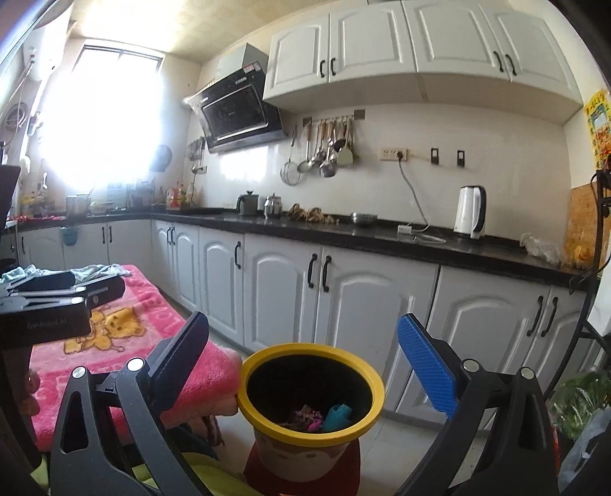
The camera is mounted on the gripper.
I'd like to know which is nearer the camera: pixel (104, 243) or pixel (423, 184).
pixel (423, 184)
Camera distance of pixel (126, 208), in centimetres?
180.5 cm
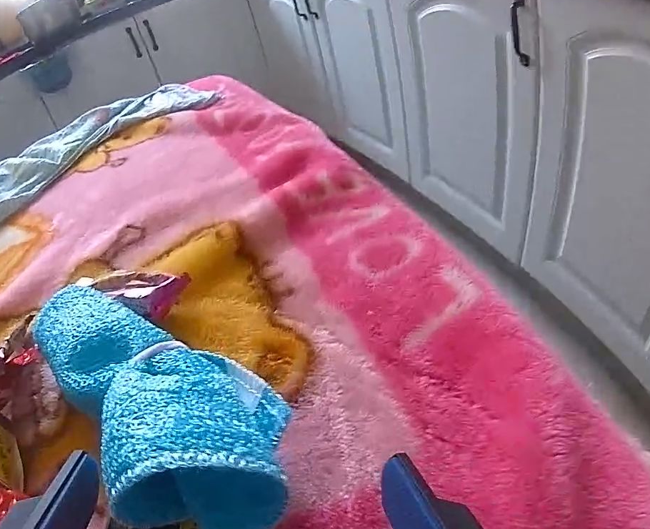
I'd like to know which is nearer the camera: pixel (201, 332) or pixel (218, 412).
pixel (218, 412)
Camera distance of pixel (431, 307), in centimetres?
20.5 cm
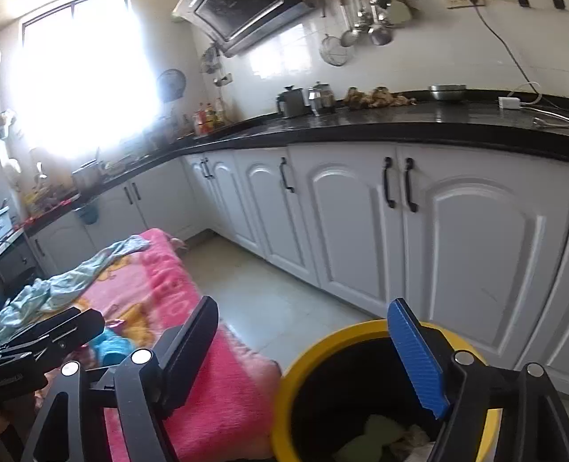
I'd like to know which is nearer the camera: pixel (435, 64) or pixel (428, 393).
pixel (428, 393)
Camera distance of pixel (279, 272), in centimetres?
146.3 cm
